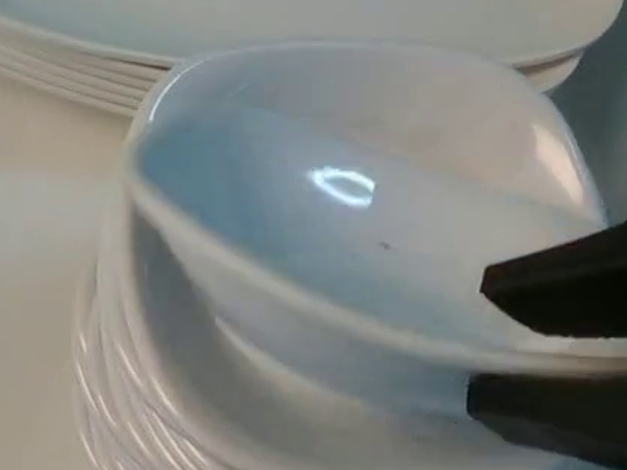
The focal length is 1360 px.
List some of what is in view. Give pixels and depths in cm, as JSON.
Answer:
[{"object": "small white dish", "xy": [342, 201], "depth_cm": 33.3}]

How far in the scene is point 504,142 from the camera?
36.3 cm

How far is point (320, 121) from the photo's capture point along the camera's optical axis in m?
0.358

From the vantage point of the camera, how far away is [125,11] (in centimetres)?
42.7

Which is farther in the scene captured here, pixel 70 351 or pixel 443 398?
pixel 70 351

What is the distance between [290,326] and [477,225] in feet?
0.195

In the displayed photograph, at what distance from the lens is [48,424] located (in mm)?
415

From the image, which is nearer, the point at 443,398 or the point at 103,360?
the point at 443,398

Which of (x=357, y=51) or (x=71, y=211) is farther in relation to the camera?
(x=71, y=211)

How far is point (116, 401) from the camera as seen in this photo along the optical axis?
13.42 inches

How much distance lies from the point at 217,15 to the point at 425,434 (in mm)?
177

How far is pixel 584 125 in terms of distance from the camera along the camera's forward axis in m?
0.529

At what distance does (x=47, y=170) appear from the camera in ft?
1.488

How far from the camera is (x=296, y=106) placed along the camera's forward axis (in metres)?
0.357

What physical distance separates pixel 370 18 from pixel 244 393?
0.573 feet

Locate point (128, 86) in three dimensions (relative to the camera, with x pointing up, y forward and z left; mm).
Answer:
(47, 429, 58)

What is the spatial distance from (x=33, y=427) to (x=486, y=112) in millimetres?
167

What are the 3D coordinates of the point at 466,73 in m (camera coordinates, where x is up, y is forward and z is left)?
(0.042, 0.364, -0.040)
